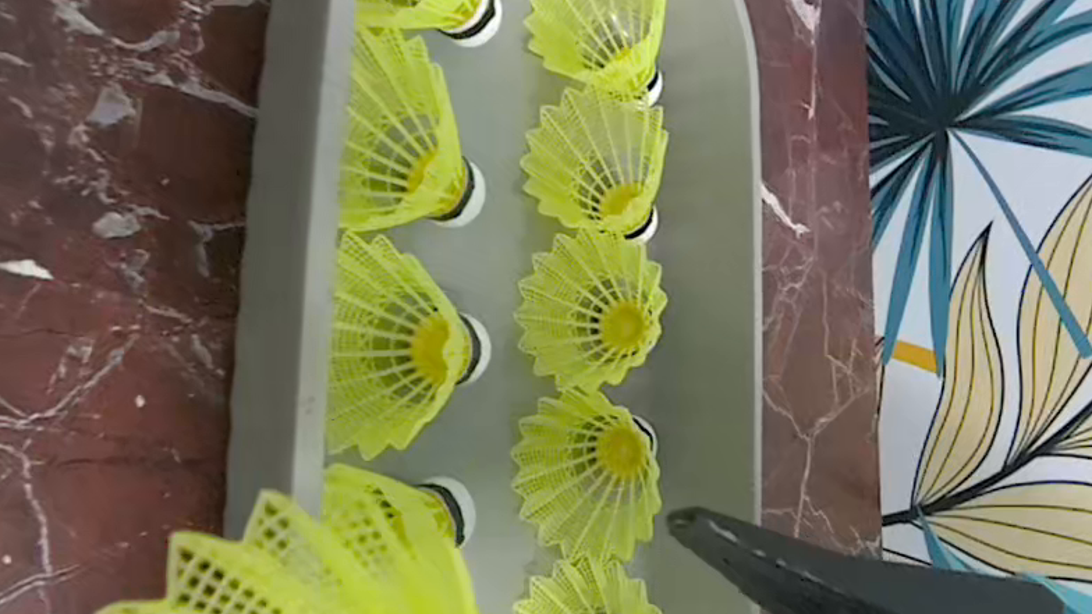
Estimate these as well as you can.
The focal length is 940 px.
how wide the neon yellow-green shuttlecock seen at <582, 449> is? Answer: 5.9 centimeters
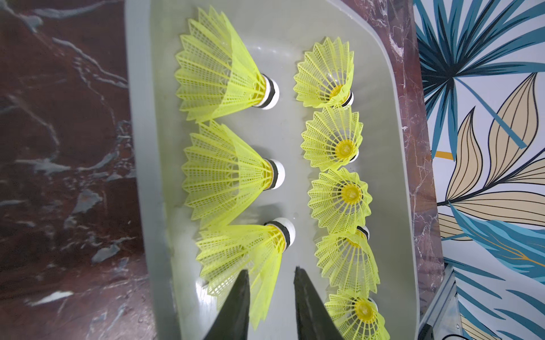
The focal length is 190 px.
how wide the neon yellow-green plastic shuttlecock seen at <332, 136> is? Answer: 5.8 centimeters
